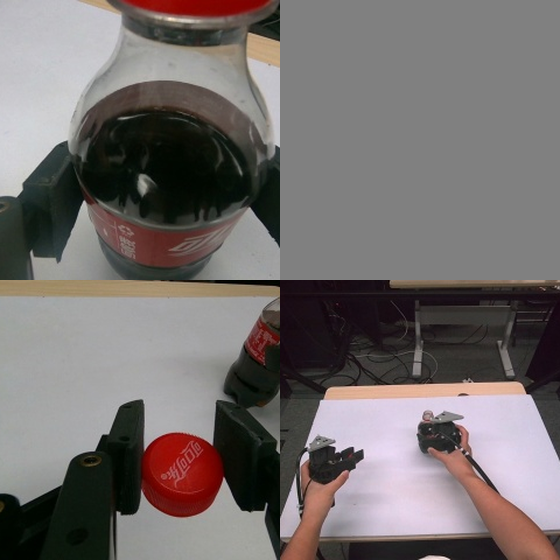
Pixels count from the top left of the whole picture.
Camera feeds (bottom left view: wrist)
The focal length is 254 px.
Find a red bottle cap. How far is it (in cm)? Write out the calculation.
Position in the image: (182, 474)
Edges: (181, 516), (184, 433)
Size in pixels = √((184 − 181)² + (516 − 433)²) = 83 px
Actual size ≈ 3.0 cm
Distance = focal length × actual size ÷ size in pixels = 254 × 3.0 ÷ 83 = 9.2 cm
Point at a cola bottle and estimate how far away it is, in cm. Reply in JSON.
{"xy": [259, 341], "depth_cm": 25.4}
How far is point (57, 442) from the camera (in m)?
0.218
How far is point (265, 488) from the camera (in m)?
0.081
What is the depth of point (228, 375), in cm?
30.3
